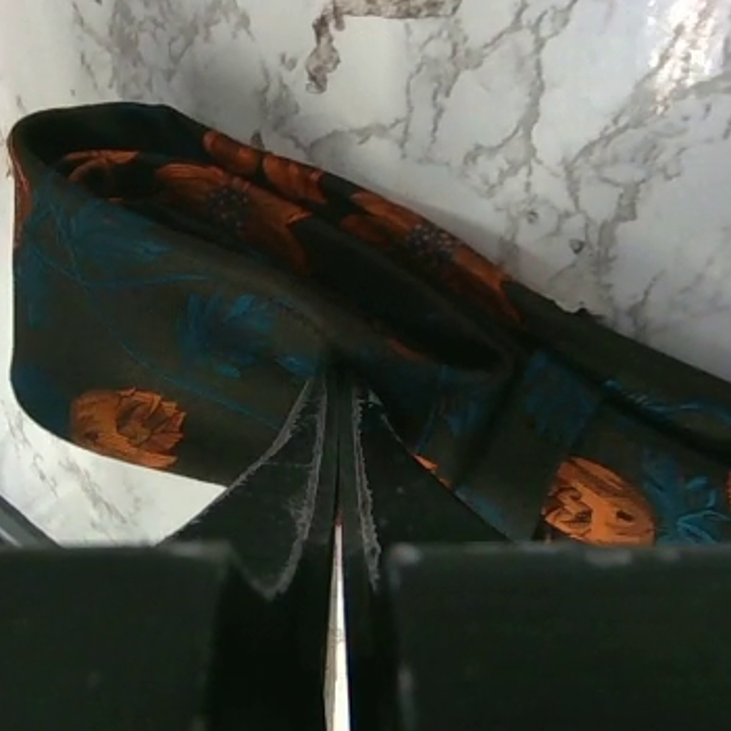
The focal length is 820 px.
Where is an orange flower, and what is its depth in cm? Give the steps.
Pixel: (132, 425)
Edge pixels: (71, 407), (179, 438)
Span in pixels = √((179 - 71)² + (438 - 407)²) = 112 px
True span ≈ 2.2 cm
Depth = focal length · true span / span in pixels = 820 · 2.2 / 112 = 16.1 cm
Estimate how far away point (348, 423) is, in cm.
11.8
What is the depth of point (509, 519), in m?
0.137
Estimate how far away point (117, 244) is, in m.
0.140
